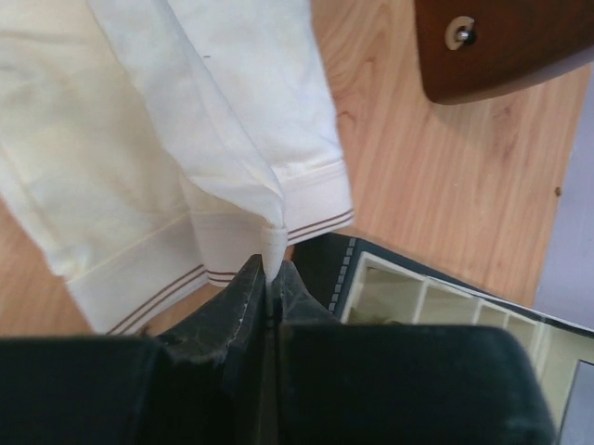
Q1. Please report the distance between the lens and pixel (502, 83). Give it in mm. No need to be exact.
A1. 254 millimeters

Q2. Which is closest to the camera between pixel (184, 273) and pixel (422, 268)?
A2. pixel (184, 273)

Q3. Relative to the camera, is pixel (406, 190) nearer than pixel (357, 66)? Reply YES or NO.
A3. NO

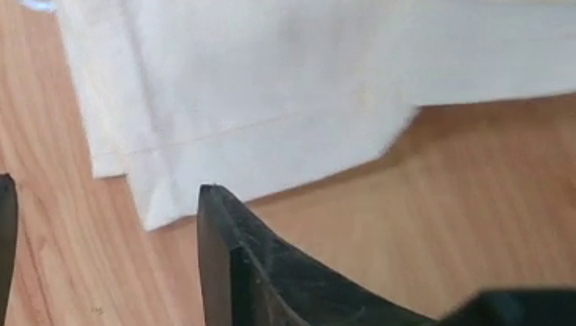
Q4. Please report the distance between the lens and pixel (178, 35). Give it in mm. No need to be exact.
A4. 252 millimeters

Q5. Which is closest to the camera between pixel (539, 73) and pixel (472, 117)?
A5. pixel (539, 73)

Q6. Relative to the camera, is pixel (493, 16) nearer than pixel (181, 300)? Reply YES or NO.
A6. YES

